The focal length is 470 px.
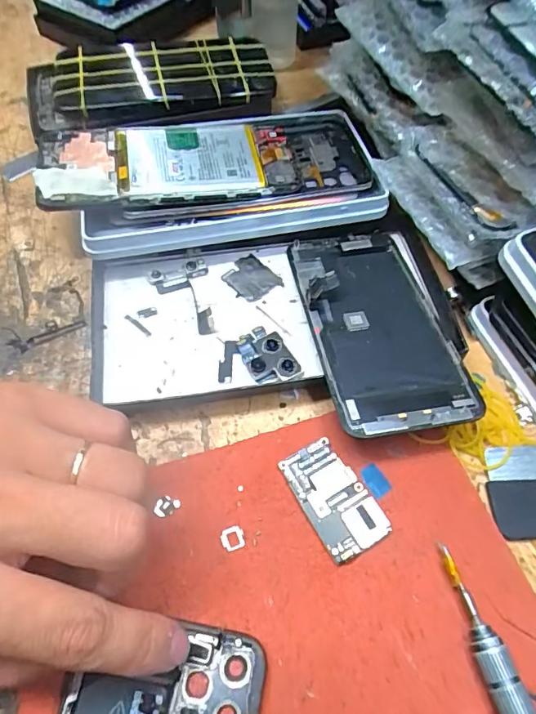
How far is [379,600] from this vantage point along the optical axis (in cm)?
19.5

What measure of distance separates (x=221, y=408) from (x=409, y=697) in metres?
0.143

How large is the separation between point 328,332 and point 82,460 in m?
0.136

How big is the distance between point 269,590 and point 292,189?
217mm

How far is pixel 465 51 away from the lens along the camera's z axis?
8.17 inches

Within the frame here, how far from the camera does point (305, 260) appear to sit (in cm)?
28.5

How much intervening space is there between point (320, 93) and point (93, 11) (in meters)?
0.200

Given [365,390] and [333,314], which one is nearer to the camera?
[365,390]

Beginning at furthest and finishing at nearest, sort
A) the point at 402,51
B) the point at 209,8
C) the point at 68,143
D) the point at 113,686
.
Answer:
1. the point at 209,8
2. the point at 68,143
3. the point at 402,51
4. the point at 113,686

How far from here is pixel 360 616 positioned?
7.58 inches

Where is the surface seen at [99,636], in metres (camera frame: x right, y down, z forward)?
(-0.051, 0.085, 0.145)

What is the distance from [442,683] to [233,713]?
0.080 m

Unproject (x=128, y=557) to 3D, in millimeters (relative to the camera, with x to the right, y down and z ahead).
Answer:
(-44, 63, 149)

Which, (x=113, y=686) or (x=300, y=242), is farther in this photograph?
(x=300, y=242)

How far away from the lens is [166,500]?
213 millimetres

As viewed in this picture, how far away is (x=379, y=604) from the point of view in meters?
0.194

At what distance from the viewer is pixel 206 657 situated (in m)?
0.181

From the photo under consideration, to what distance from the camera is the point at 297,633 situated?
0.623 ft

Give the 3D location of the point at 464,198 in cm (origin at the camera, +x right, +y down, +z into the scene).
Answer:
(9.6, -7.7, 23.1)

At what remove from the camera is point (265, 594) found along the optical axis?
0.644 feet

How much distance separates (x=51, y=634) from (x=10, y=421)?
6.6cm

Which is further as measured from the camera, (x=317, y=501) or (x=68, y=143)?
(x=68, y=143)

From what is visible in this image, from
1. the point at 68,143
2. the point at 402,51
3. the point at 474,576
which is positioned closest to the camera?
the point at 474,576
